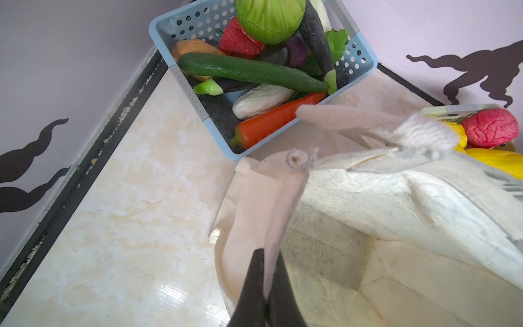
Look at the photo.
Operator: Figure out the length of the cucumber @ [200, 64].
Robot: Best guess, 8.7 in.
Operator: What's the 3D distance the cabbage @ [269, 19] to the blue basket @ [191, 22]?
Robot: It's about 4.8 in.
